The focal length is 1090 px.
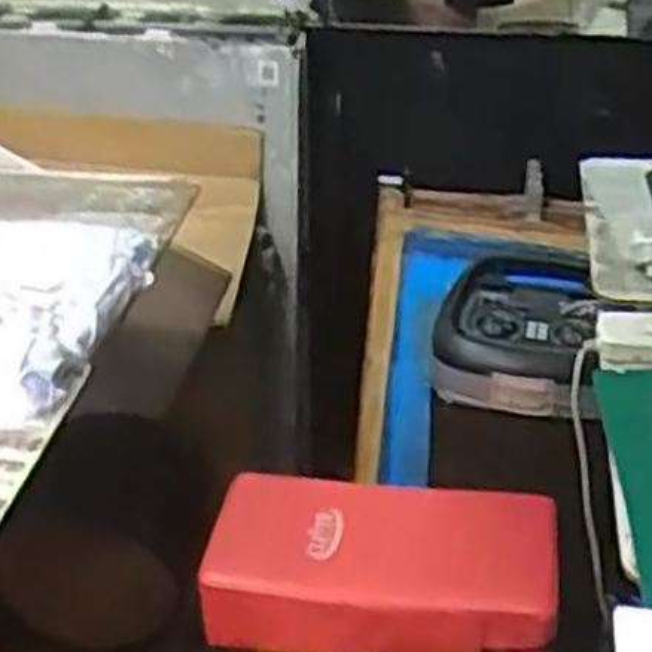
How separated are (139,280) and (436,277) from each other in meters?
0.666

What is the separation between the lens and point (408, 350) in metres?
1.875

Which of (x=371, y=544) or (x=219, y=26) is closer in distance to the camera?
(x=371, y=544)

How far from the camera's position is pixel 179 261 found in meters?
1.641

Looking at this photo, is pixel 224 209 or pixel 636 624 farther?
pixel 224 209

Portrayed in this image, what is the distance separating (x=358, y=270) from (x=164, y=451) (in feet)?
1.536

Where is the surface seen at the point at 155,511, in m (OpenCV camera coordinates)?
(-0.297, 0.323, 1.932)

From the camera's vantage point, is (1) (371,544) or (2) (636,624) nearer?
(2) (636,624)

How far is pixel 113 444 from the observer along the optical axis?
1.938 metres

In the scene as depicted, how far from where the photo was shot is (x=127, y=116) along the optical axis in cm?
189.9

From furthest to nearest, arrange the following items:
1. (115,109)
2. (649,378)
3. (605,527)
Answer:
1. (115,109)
2. (605,527)
3. (649,378)

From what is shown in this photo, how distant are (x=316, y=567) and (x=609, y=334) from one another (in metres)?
0.427

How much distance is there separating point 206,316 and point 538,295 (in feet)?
1.747

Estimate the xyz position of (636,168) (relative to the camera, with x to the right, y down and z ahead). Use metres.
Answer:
(0.448, -0.227, 1.540)

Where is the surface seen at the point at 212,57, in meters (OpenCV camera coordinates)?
(-0.187, -0.442, 1.784)

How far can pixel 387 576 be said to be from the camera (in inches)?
49.35

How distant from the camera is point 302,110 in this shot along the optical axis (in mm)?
1805

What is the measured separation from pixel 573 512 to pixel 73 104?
3.706ft

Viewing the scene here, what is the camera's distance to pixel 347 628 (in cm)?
122.6

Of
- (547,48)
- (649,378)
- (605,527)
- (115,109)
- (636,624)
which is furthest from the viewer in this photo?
(115,109)

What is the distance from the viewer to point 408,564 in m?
1.265

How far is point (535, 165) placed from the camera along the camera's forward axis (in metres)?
1.813

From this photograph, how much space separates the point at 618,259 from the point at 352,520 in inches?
18.34
